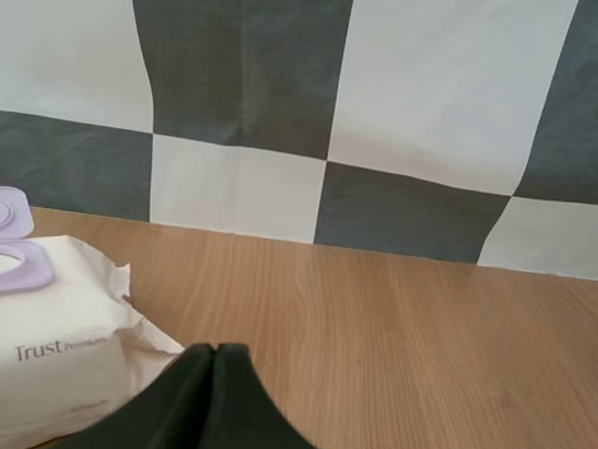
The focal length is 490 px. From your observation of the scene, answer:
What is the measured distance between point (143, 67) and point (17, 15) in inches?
4.23

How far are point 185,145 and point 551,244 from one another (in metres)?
0.341

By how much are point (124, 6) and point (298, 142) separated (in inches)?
6.64

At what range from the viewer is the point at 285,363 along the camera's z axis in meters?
0.327

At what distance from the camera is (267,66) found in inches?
14.70

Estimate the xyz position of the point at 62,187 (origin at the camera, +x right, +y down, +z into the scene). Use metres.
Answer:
(-0.220, -0.035, 0.445)

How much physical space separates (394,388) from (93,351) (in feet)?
0.637

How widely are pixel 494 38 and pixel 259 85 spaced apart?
0.175 metres

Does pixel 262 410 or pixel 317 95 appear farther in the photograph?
pixel 317 95

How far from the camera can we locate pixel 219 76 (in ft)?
1.259

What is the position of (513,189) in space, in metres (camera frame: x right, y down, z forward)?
(0.180, -0.029, 0.420)

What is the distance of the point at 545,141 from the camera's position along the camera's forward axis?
0.395m

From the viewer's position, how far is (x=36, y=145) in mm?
430

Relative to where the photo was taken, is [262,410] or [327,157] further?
[327,157]

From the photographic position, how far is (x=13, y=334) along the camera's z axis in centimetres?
21.7

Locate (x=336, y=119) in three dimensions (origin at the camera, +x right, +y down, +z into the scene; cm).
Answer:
(2.9, -8.4, 39.5)

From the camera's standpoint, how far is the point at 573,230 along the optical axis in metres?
0.443

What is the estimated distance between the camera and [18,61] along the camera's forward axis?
15.62 inches

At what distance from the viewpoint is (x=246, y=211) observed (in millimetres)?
452

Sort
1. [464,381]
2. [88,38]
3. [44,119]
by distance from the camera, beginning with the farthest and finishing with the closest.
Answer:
[44,119], [88,38], [464,381]

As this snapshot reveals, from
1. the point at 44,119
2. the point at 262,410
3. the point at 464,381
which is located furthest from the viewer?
the point at 44,119

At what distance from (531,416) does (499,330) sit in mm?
80
